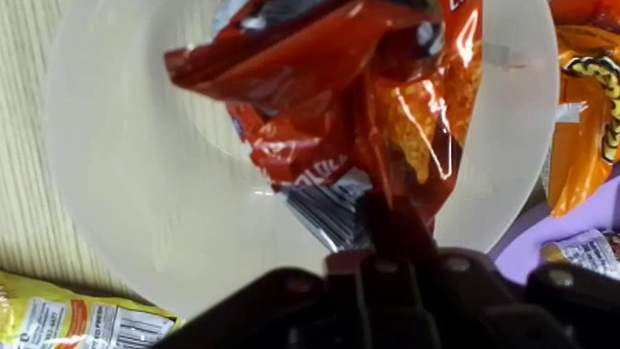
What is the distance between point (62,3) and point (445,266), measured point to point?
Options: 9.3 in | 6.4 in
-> 9.3 in
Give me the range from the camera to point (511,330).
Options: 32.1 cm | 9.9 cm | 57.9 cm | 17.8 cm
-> 9.9 cm
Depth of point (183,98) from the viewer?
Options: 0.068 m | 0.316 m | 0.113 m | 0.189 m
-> 0.316 m
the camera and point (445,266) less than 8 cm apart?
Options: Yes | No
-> No
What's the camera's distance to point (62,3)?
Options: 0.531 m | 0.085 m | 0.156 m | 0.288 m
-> 0.288 m
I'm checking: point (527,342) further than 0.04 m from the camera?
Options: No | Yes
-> Yes
